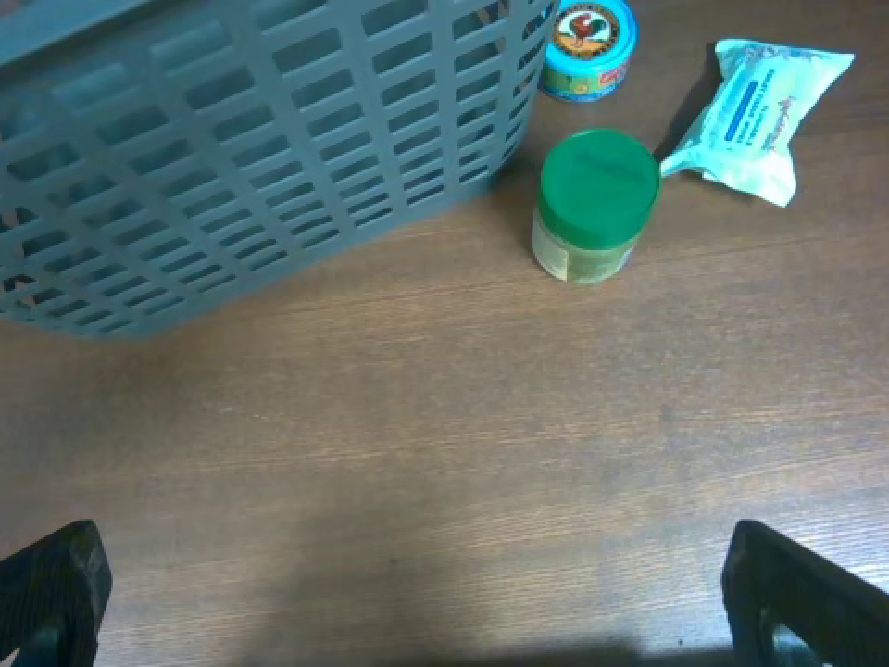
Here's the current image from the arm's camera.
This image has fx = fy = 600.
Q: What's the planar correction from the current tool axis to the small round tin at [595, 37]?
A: 12.3 centimeters right / 8.5 centimeters up
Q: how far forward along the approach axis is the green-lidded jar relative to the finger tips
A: Around 27.3 centimeters
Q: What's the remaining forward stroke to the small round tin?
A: Around 40.4 centimeters
